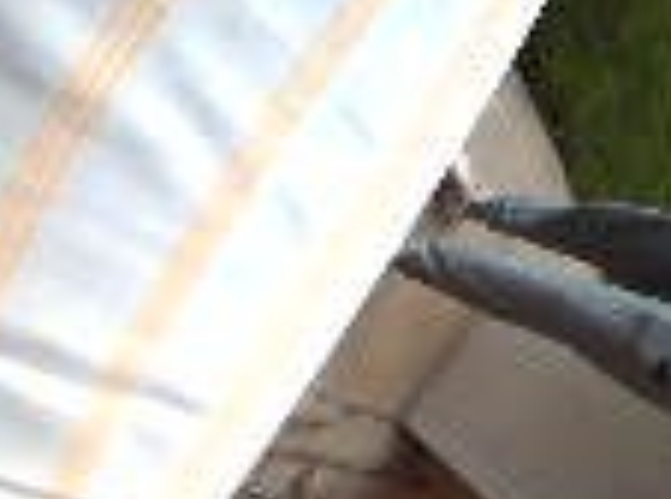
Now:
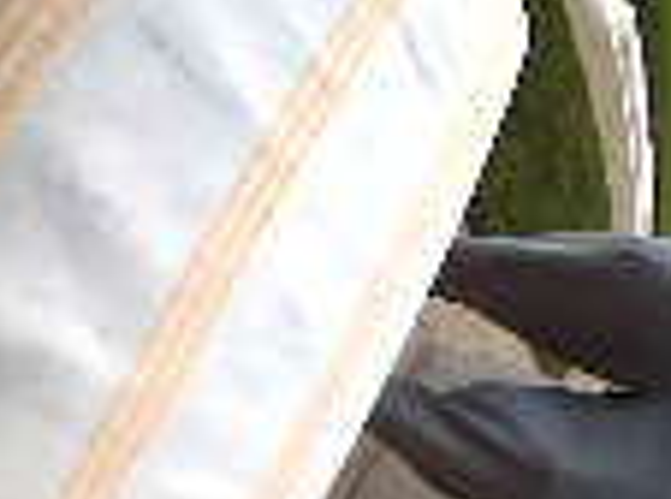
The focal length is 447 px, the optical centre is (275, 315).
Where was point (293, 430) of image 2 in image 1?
[440, 86]
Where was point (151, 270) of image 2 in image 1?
out of view
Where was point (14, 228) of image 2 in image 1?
out of view
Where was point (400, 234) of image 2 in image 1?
out of view
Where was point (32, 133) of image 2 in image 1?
out of view
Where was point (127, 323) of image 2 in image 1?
out of view
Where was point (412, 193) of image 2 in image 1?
out of view
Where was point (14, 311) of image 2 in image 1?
out of view
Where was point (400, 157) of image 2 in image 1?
out of view
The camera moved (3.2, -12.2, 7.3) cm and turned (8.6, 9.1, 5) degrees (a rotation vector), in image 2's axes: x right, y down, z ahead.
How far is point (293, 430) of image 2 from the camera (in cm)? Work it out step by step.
In image 1: (440, 86)
Lens distortion: too large to triangulate
Estimated depth: about 14.4 cm
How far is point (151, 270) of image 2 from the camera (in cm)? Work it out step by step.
In image 1: out of view, so can't triangulate
Estimated depth: about 9.7 cm
